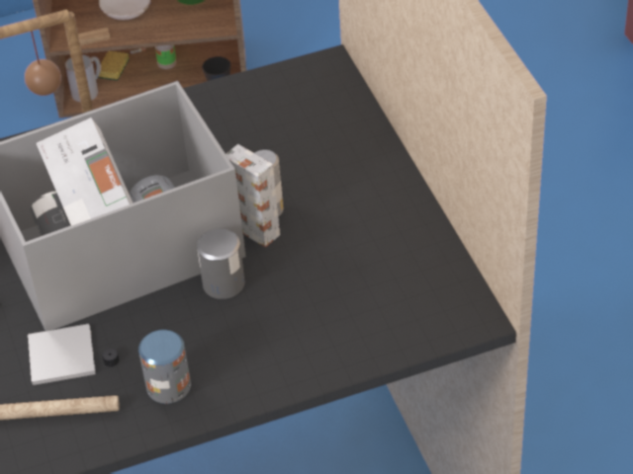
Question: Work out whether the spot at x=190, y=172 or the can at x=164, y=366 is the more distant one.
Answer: spot at x=190, y=172

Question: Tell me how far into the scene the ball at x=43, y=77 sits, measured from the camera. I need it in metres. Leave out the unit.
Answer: 2.91

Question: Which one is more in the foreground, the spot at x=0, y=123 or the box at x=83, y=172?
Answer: box at x=83, y=172

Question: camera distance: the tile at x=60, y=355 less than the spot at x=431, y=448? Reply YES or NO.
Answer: YES

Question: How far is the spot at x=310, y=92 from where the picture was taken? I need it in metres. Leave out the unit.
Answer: 3.19

